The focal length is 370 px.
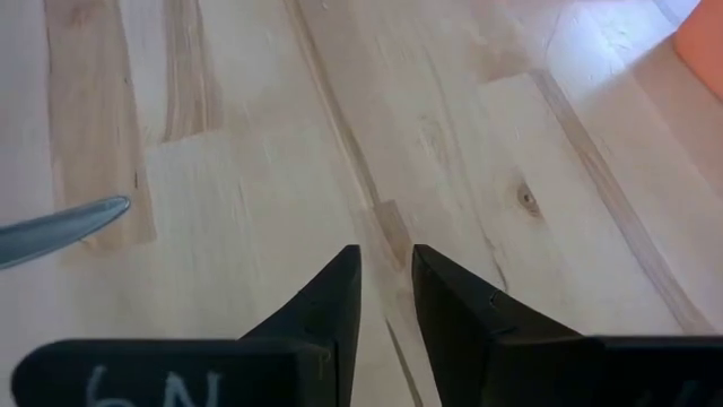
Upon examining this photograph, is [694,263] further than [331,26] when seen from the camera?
No

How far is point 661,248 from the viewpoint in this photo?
17.2 cm

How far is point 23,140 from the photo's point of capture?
0.182 m

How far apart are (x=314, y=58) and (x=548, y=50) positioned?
13.4 centimetres

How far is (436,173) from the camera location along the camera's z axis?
0.596 ft

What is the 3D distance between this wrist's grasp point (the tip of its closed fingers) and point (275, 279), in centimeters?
7.3

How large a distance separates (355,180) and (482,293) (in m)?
0.112

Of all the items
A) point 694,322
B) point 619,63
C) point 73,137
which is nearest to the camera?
point 694,322

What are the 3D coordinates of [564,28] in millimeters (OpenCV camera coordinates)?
(122, -102, 214)

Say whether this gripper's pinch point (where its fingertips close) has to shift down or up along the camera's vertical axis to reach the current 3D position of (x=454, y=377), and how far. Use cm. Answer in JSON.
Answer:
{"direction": "down", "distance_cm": 1.8}

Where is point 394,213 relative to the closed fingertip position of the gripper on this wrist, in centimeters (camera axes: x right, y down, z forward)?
(0.7, -1.3, 6.5)

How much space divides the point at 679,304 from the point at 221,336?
0.203 metres

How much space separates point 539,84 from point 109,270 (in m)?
0.235

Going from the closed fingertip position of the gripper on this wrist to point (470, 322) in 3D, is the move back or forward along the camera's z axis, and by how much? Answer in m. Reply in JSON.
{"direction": "back", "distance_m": 0.042}

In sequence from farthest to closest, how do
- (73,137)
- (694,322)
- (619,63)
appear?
(619,63) → (73,137) → (694,322)

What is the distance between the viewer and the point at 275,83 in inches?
7.77

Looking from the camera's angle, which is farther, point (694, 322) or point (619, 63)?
point (619, 63)

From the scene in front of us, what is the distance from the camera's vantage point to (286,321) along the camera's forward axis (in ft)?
0.207

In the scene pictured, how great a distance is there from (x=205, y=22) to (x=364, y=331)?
0.191 metres

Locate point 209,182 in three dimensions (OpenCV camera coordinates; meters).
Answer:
(-0.072, -0.009, 0.177)

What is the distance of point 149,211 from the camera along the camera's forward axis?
0.563 feet

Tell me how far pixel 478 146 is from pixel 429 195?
0.124 feet

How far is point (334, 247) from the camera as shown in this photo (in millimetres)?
168

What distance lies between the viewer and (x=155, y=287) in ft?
0.525

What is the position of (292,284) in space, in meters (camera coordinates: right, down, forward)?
(-0.029, 0.036, 0.162)

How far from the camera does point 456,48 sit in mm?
208
